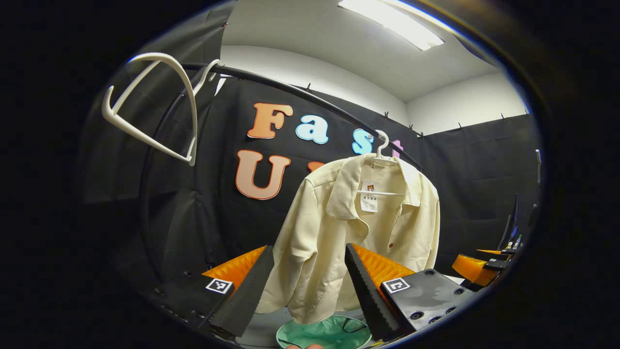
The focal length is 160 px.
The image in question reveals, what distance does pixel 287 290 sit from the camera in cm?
31.1

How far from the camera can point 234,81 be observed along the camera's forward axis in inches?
36.55

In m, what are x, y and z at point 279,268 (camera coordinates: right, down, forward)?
(-0.078, 0.272, 0.330)

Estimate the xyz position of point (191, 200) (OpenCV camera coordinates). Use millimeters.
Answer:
(-731, 168, 743)

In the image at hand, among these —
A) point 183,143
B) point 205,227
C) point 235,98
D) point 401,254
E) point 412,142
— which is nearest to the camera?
point 401,254

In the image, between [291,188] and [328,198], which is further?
[291,188]

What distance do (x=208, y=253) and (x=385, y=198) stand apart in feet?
3.484

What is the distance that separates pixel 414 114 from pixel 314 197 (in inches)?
95.67

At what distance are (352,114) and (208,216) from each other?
4.371 ft

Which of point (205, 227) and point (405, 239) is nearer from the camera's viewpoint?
point (405, 239)

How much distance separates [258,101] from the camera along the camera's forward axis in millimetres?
958

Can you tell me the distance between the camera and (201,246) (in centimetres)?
70.9

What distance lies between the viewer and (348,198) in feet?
1.162

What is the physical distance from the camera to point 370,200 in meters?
0.369

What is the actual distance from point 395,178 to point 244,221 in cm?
85.1

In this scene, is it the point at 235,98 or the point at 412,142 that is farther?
the point at 412,142

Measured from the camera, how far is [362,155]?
39.0 centimetres

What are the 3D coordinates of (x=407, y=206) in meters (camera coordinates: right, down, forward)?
(0.230, 0.080, 0.307)

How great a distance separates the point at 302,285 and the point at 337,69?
235.5 cm

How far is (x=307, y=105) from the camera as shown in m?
1.042

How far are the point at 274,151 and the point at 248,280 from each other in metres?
0.916

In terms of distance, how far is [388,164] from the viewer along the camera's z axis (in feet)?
1.263

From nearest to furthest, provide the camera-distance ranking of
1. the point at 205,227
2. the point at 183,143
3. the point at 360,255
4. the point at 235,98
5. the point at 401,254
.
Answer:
the point at 360,255
the point at 401,254
the point at 183,143
the point at 205,227
the point at 235,98
